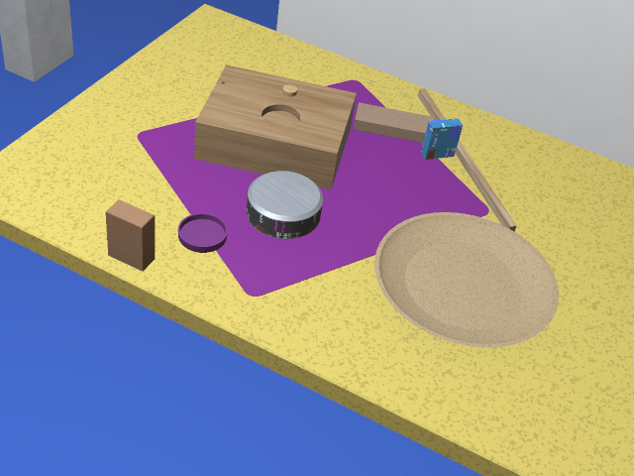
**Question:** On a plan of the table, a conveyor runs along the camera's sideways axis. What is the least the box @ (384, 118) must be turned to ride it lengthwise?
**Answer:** 9 degrees.

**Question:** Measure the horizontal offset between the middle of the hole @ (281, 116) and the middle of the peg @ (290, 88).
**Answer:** 52 millimetres.

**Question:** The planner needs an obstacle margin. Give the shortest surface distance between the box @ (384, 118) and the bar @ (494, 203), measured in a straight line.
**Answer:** 8 millimetres.

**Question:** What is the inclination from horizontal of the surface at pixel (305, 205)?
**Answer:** 0 degrees.

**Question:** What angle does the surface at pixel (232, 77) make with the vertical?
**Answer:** 90 degrees.

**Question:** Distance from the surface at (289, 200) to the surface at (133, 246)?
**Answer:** 182 millimetres.

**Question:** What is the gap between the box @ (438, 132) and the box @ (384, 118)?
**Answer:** 14 millimetres.

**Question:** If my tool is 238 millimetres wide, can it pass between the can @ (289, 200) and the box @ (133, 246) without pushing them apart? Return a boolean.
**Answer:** False

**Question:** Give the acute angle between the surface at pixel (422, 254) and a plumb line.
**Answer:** 88 degrees.

